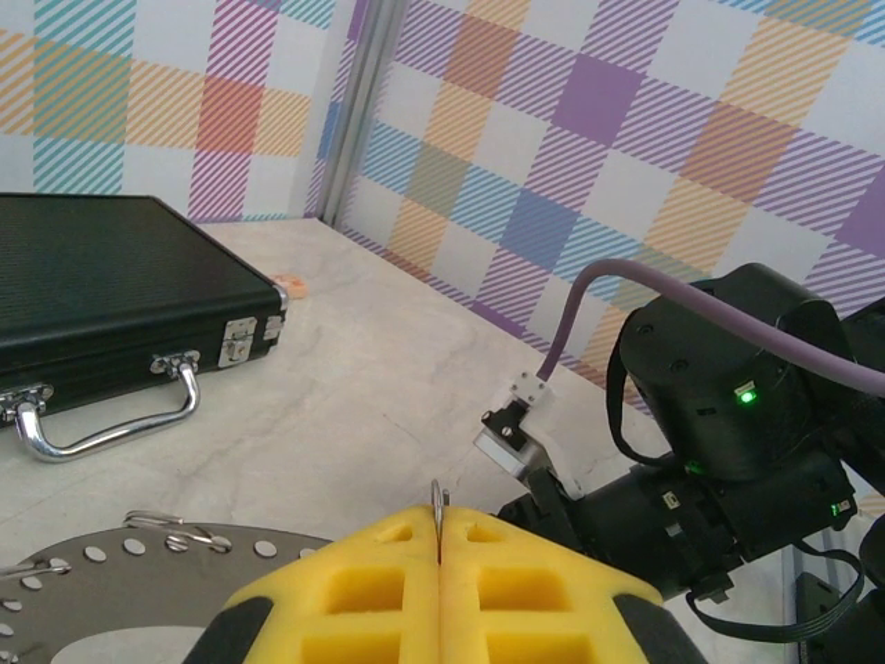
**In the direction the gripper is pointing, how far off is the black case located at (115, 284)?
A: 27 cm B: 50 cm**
A

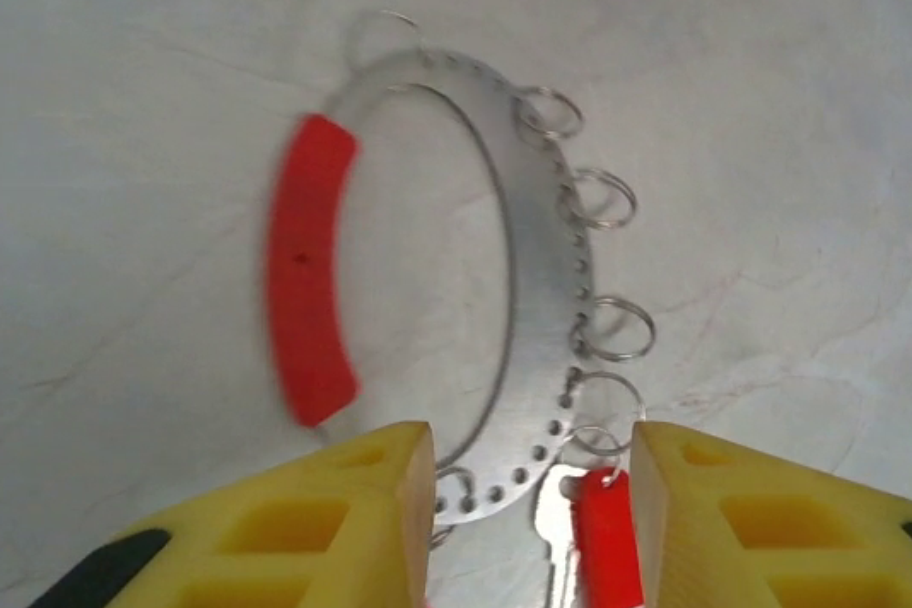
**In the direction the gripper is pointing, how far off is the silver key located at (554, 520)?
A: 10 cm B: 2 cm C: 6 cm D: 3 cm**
C

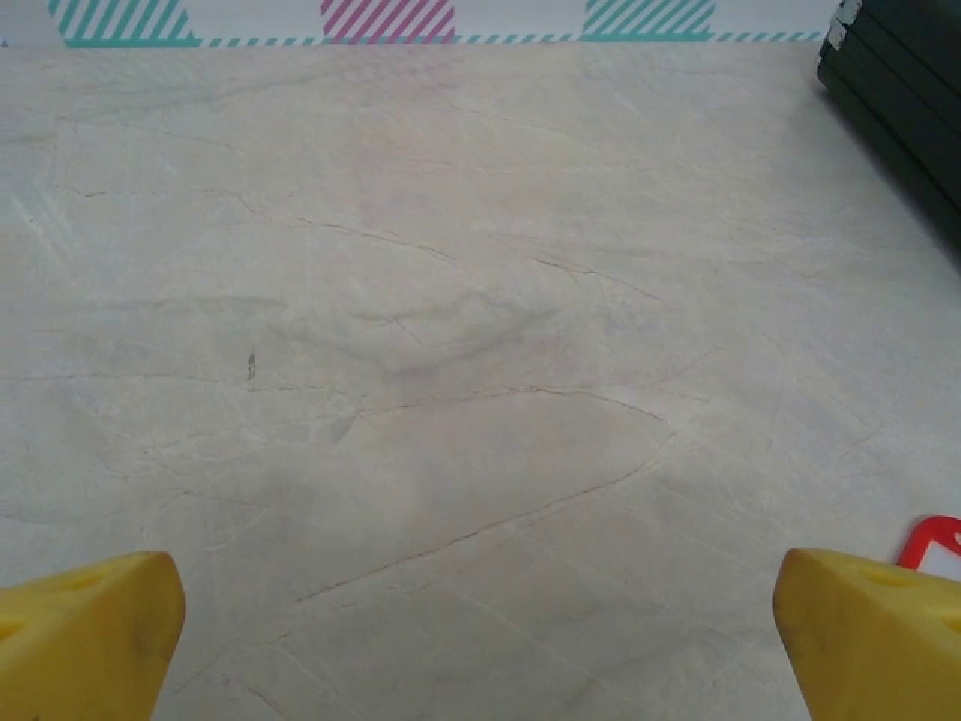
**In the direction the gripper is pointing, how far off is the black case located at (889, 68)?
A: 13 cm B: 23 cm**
B

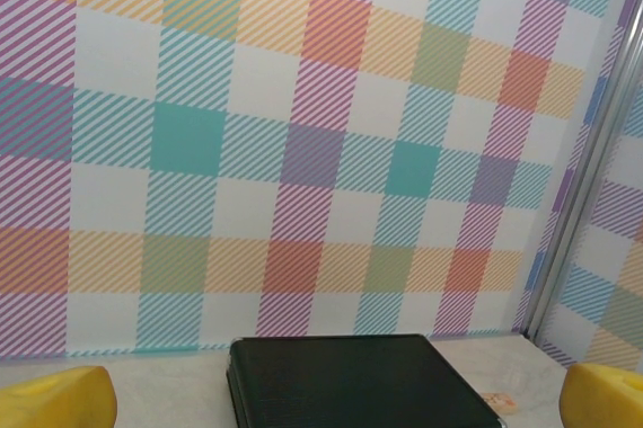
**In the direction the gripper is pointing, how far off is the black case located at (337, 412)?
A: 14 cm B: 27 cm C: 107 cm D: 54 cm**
B

